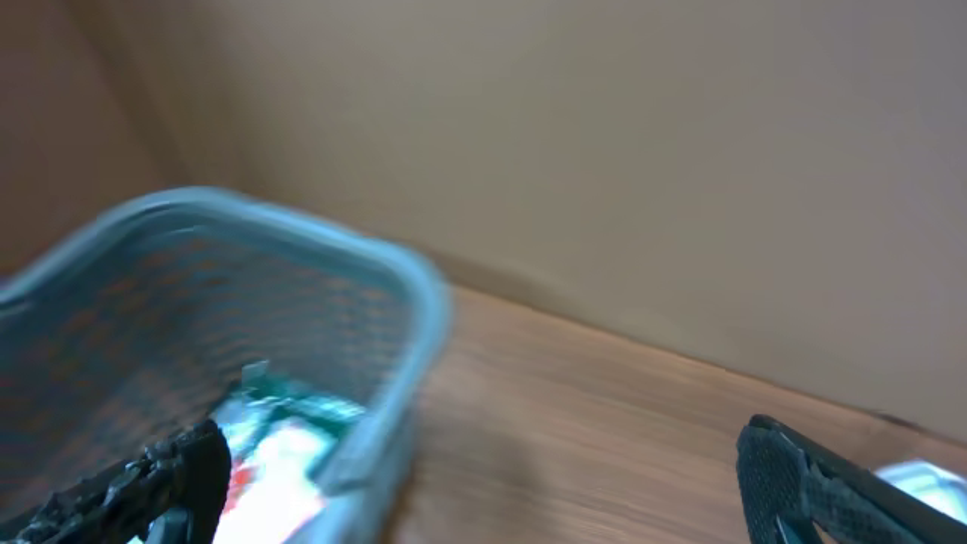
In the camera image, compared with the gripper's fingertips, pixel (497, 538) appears lower.
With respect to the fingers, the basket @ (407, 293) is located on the left.
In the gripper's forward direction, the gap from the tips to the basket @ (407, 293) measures 264 millimetres.
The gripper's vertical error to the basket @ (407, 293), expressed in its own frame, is 110 millimetres down.
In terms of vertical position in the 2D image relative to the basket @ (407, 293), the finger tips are further down.
